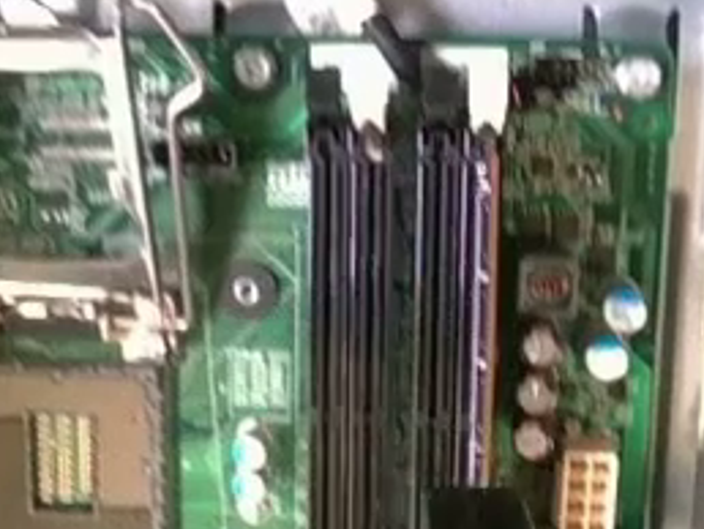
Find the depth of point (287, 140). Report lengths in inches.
About 8.1 in.
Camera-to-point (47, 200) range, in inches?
About 8.4 in.
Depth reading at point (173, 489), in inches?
About 8.8 in.
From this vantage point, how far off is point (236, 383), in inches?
About 8.6 in.
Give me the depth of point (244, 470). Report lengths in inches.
About 8.6 in.
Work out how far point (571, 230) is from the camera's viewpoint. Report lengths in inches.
About 8.0 in.
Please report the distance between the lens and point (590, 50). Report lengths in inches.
About 7.8 in.
